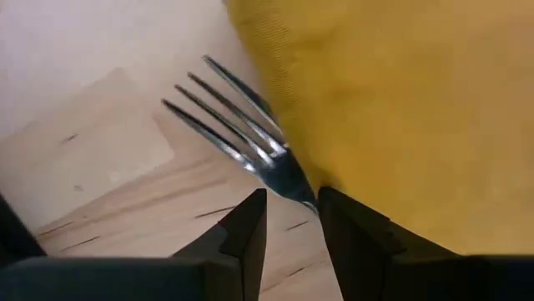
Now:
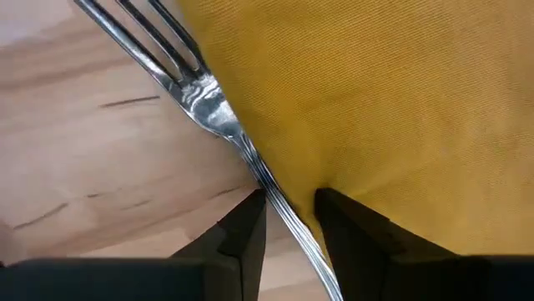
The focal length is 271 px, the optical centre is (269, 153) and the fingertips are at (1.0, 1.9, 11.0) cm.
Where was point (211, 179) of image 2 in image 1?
[291, 260]
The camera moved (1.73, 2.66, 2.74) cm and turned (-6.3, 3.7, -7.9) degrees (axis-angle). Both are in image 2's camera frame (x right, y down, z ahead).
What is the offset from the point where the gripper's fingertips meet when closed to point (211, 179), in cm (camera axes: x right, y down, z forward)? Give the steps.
In image 1: (291, 260)
Lens distortion: small
Without the rotation = (291, 260) rotated by (6.3, -3.7, 7.9) degrees = (261, 228)
Shift in x = 261 − 211 = 50 px
Pixels from centre = 261 − 269 = -8 px
Depth = (focal length × move right − pixels from centre × move ahead) / shift = (271 × 1.73 − (-8) × 2.74) / 50 = (468.83 − (-21.92)) / 50 = 490.75 / 50 = 9.8 cm
Right of the camera = (x − centre x) × depth / focal length = (211 − 269) × 9.8 / 271 = -2.1 cm
Down from the camera = (y − centre y) × depth / focal length = (179 − 153) × 9.8 / 271 = 0.9 cm
From the fingertips = (right, down, depth) − fingertips = (-2.1, 0.9, 9.8) − (1.0, 1.9, 11.0) = (-3.1, -1.0, -1.2) cm
Between the fingers? maybe
